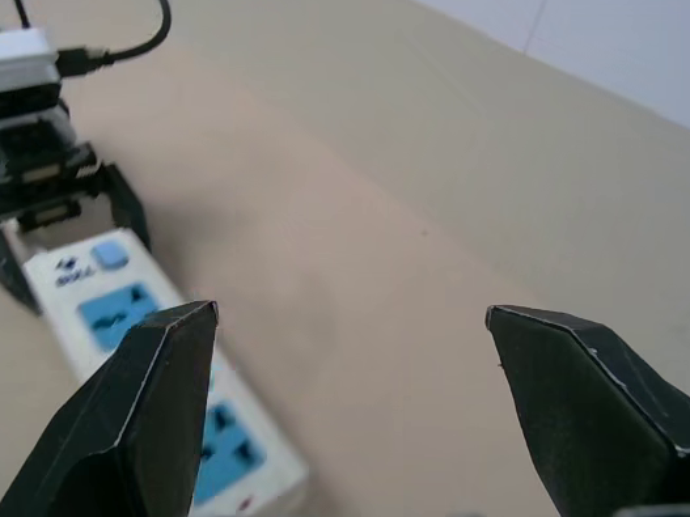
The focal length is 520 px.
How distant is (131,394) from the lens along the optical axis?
2.49 inches

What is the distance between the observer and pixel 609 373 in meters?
0.069

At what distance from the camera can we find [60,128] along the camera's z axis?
0.939ft

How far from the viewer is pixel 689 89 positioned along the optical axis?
593 millimetres

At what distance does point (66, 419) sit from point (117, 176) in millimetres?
282

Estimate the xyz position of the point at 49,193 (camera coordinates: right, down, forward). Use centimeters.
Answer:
(-17.3, -3.8, 28.9)

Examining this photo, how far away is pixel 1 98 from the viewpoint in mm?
255

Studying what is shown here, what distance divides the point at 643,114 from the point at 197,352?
2.301 ft

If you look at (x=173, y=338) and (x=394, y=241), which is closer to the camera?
(x=173, y=338)

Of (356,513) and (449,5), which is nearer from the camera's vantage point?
(356,513)

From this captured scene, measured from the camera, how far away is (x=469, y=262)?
1.221ft

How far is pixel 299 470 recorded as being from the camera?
0.210 meters

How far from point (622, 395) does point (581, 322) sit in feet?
0.057

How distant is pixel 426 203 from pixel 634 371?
352 millimetres

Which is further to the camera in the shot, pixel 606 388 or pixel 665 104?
pixel 665 104

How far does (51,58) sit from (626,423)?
30.0cm

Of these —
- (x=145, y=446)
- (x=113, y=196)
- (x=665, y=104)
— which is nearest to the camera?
(x=145, y=446)

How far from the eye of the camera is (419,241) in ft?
1.244

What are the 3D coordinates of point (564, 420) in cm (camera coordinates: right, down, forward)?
(3.3, 2.4, 7.8)

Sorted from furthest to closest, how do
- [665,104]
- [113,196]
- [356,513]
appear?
[665,104] → [113,196] → [356,513]

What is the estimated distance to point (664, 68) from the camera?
0.603 metres

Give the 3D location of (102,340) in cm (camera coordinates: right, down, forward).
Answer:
(-11.1, 3.8, 22.9)

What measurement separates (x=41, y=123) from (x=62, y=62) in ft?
0.122
